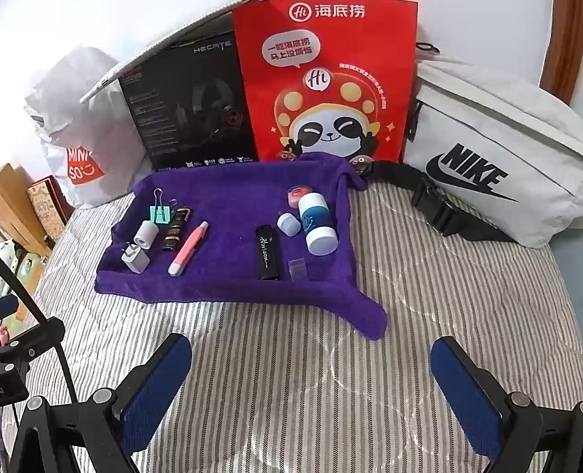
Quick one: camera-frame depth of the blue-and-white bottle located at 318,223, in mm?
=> 320 millimetres
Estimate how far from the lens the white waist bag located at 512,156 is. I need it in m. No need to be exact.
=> 0.26 metres
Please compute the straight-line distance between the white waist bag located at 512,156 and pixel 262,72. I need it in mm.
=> 340 millimetres
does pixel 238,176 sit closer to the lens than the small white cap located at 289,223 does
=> no
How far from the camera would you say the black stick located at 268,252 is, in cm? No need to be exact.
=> 33 centimetres
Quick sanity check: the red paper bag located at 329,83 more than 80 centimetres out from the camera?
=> no
